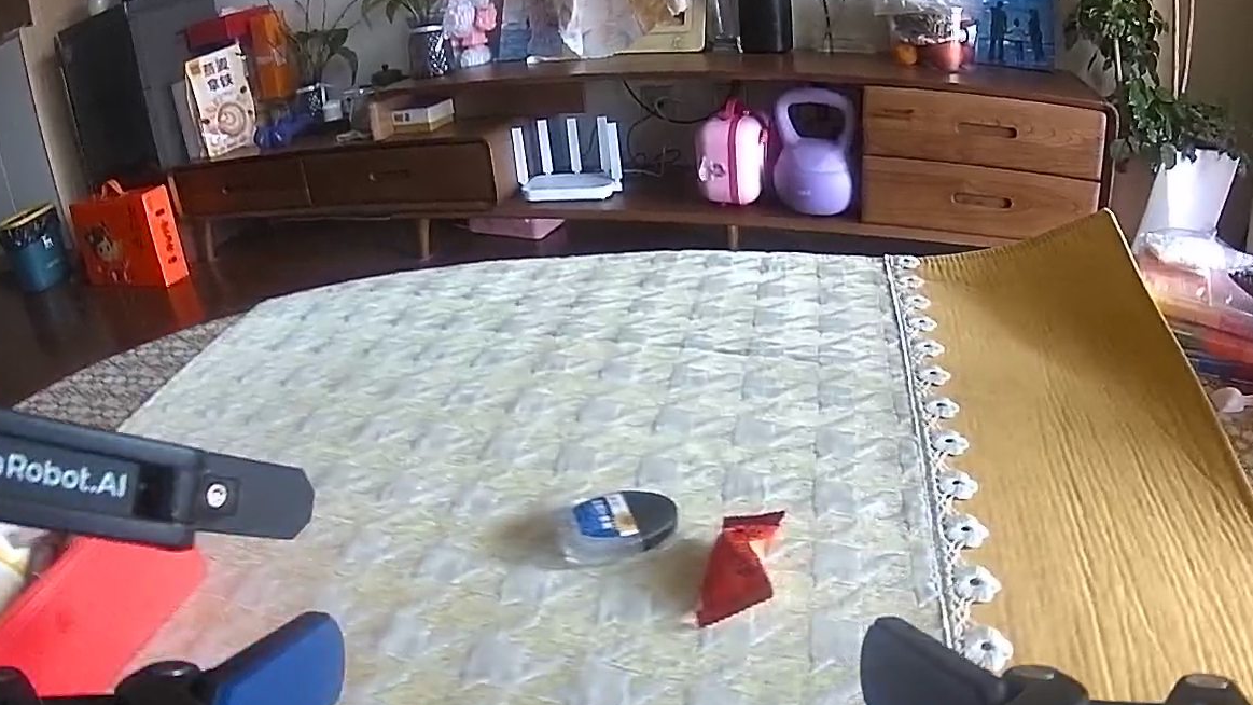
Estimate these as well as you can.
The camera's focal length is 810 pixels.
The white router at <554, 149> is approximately 25.9 cm in width.
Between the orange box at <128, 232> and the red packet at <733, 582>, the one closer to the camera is the red packet.
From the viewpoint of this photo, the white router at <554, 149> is 187.6 cm away.
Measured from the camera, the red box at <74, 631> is 27.9 cm away.
